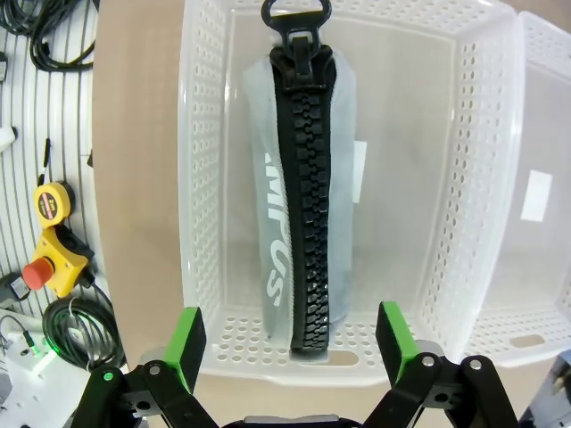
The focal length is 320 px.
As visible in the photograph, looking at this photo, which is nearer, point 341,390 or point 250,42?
point 250,42

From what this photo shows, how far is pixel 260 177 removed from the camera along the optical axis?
16.9cm

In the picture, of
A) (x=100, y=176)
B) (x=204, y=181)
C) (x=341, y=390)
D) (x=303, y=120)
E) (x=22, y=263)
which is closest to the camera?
(x=303, y=120)

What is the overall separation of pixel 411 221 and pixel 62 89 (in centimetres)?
47.4

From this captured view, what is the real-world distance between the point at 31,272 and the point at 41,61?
0.298 meters

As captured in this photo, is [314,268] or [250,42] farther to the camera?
[250,42]

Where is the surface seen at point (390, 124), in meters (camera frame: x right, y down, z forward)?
(0.083, -0.077, 0.243)

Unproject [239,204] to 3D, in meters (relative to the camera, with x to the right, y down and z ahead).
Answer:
(-0.038, -0.013, 0.265)

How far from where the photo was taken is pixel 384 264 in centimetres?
28.0

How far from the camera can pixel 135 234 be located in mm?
276

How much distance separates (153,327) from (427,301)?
10.78 inches

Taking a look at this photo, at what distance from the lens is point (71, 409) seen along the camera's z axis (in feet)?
1.391

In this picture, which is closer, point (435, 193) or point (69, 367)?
point (435, 193)

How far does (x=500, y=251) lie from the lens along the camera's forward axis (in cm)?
27.5

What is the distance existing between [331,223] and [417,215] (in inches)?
4.89

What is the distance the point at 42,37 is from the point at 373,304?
0.557 m

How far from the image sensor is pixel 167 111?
0.243 meters

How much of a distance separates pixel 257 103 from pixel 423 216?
17.9 cm

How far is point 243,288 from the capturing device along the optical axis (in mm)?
288

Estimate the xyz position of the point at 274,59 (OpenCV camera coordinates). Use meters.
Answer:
(-0.006, -0.088, 0.163)

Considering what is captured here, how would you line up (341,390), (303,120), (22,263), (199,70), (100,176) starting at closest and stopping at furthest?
1. (303,120)
2. (199,70)
3. (100,176)
4. (341,390)
5. (22,263)

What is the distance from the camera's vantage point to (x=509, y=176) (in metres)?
0.183

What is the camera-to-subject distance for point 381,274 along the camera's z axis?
0.283m
